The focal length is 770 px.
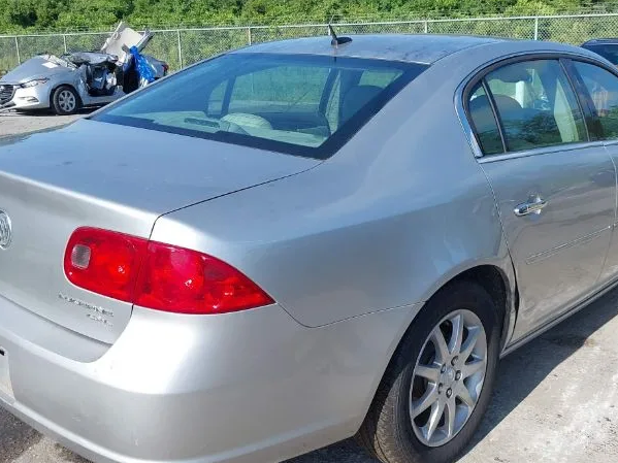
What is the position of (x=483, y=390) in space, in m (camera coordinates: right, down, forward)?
(0.72, 0.66, 3.17)

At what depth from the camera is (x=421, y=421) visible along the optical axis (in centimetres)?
292

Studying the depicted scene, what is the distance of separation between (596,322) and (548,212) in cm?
157

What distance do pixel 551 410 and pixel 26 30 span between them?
36922mm

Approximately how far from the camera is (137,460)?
86.3 inches

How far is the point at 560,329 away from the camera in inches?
175

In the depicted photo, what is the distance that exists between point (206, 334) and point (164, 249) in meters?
0.26

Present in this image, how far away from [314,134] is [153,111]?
0.91 m

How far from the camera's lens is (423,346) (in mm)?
2725

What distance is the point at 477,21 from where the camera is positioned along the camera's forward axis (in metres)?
18.1

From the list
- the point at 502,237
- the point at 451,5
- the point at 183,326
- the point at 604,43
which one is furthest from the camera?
the point at 451,5

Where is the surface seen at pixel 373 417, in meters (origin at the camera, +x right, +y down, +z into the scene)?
(0.23, 0.65, 2.68)

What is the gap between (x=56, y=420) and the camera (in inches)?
92.3

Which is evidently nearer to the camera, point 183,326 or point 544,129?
point 183,326

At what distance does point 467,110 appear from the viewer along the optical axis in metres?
3.08

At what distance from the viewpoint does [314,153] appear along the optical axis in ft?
8.63

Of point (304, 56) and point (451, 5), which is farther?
point (451, 5)

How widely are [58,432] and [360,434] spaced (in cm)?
103

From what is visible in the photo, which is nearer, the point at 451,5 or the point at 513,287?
the point at 513,287

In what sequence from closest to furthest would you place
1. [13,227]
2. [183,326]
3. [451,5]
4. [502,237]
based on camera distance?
[183,326] < [13,227] < [502,237] < [451,5]

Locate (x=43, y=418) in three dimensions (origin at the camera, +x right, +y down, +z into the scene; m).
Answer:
(-0.82, 0.58, 2.39)

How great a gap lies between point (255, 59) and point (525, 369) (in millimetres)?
2050

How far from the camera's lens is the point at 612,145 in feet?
12.7
